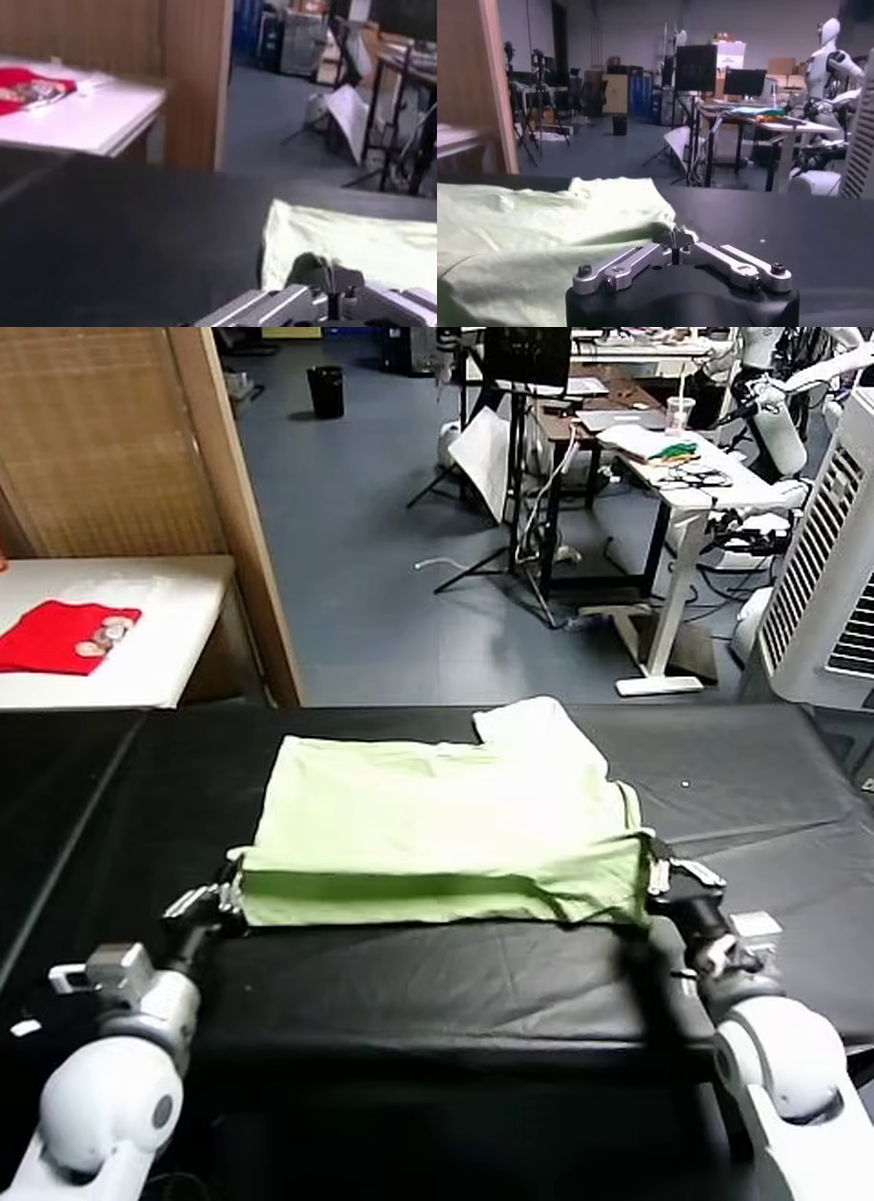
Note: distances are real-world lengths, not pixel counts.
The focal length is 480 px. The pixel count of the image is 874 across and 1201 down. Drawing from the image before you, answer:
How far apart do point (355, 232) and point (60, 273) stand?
274mm

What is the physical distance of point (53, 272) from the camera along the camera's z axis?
0.401 m

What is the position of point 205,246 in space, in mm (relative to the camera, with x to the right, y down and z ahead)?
(-10, 76, 453)

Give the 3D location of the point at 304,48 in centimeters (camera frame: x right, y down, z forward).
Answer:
(110.4, -146.1, 603.5)

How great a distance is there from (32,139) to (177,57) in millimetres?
647

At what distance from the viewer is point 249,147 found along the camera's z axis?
10.916 feet

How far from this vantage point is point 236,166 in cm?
299.5

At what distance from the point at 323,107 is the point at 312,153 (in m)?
0.653

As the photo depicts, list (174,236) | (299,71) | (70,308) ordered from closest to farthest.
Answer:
1. (70,308)
2. (174,236)
3. (299,71)

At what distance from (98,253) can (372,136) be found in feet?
10.420

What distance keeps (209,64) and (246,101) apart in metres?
3.653

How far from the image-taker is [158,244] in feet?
1.479

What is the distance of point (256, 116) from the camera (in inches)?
164.09

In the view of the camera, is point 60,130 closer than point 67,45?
Yes

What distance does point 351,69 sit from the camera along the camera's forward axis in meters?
3.807

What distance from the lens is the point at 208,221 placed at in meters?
0.500

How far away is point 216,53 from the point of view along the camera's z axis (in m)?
1.006

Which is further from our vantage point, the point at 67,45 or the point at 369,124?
the point at 369,124

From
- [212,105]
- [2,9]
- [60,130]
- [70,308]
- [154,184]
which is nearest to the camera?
[70,308]

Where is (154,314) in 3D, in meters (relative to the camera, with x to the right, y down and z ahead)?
(-0.044, 0.108, 0.357)

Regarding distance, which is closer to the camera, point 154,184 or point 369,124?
point 154,184

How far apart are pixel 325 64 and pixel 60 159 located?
563.9cm

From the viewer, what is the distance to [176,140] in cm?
125.5
